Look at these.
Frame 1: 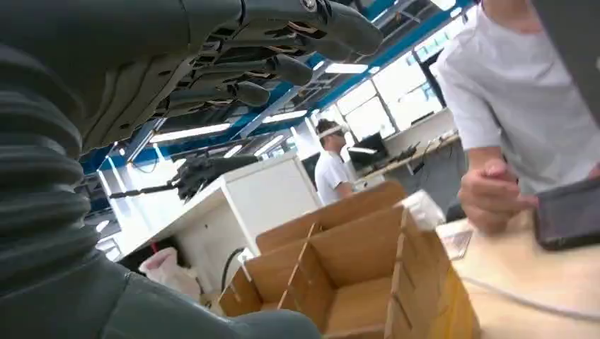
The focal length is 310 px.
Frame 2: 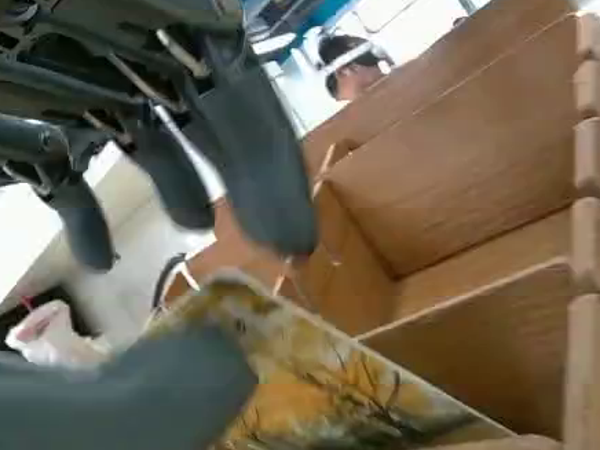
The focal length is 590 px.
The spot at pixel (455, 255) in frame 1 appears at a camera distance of fifteen inches.
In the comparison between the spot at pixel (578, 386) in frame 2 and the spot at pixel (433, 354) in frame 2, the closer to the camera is the spot at pixel (578, 386) in frame 2.
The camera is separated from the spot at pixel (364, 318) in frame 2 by eight inches.
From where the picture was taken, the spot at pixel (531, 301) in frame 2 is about five inches away.
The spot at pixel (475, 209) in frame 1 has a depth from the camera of fourteen inches.
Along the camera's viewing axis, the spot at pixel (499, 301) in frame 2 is five inches out.
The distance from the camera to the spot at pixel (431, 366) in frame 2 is five inches.
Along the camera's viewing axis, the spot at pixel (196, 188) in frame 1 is twenty-five inches out.
